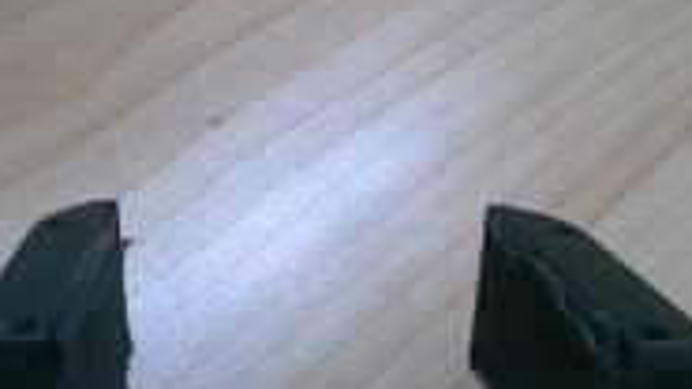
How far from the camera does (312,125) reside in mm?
144

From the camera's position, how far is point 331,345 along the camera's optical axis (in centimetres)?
12.4

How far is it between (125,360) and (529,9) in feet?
0.365

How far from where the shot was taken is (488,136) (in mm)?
154

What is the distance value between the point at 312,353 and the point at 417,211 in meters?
0.033

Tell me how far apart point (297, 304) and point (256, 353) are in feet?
0.035

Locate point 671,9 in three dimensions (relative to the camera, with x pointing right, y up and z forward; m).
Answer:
(0.068, 0.038, 0.185)

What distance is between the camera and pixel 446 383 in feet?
0.415

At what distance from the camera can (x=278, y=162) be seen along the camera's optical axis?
138mm

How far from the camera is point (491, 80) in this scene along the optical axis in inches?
6.33

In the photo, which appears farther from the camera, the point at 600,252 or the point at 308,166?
the point at 308,166

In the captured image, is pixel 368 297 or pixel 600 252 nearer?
pixel 600 252

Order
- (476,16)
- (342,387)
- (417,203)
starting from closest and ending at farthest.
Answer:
(342,387)
(417,203)
(476,16)

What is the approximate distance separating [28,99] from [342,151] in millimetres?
53

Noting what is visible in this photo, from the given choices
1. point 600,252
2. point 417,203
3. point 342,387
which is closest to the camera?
point 600,252

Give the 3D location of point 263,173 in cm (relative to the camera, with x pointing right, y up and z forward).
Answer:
(-1.4, 0.3, 13.6)

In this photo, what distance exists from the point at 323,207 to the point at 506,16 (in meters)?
0.062

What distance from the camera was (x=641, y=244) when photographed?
5.94 inches

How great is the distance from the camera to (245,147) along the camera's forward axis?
0.138m

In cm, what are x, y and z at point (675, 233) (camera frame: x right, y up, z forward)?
(5.9, -0.8, 15.4)

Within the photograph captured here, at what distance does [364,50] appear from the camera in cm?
15.6

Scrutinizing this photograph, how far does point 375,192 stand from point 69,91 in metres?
0.054

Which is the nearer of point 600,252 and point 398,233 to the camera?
point 600,252
